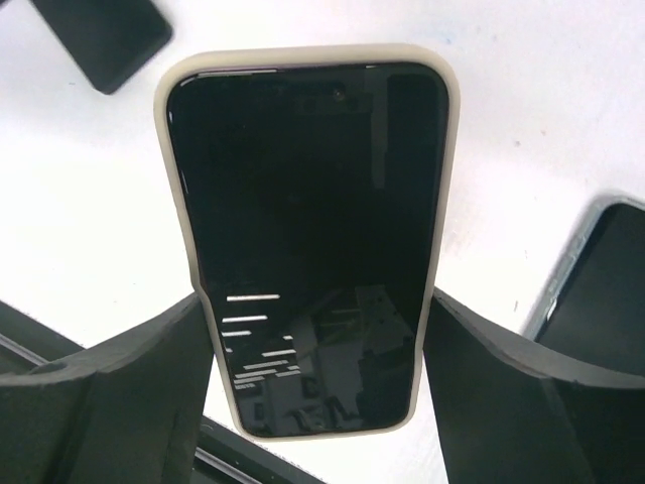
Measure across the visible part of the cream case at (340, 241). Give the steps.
Physical size ≈ 7.3 cm
Edge pixels: (186, 248), (441, 237)
Size in pixels = √((441 - 186)² + (248 - 237)²) = 255 px
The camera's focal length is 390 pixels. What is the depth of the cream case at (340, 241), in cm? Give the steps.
Depth = focal length · physical size / size in pixels = 390 · 7.3 / 255 = 11.2 cm
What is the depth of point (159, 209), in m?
0.28
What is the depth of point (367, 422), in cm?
15.4
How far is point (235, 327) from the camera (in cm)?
12.3
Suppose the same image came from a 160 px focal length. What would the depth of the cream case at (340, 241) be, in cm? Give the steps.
Depth = focal length · physical size / size in pixels = 160 · 7.3 / 255 = 4.6 cm
